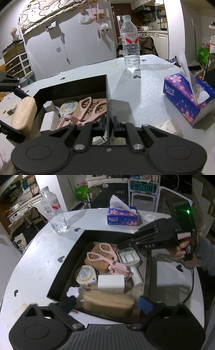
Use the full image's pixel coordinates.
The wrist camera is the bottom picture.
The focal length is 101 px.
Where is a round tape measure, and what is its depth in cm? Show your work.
Pixel: (86, 274)
Edges: (74, 277), (95, 273)
Apparent span = √((95 - 74)² + (277 - 273)²) = 21 px
Physical span ≈ 5.1 cm
Depth = focal length · physical span / apparent span = 101 · 5.1 / 21 = 24.5 cm
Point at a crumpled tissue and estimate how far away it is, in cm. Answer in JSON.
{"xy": [149, 218], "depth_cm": 34.0}
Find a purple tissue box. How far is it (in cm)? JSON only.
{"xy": [122, 216], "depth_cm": 31.9}
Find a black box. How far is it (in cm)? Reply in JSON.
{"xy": [80, 238], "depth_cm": 23.6}
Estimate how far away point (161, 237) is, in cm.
15.6
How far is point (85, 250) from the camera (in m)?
0.27
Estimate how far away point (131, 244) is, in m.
0.22
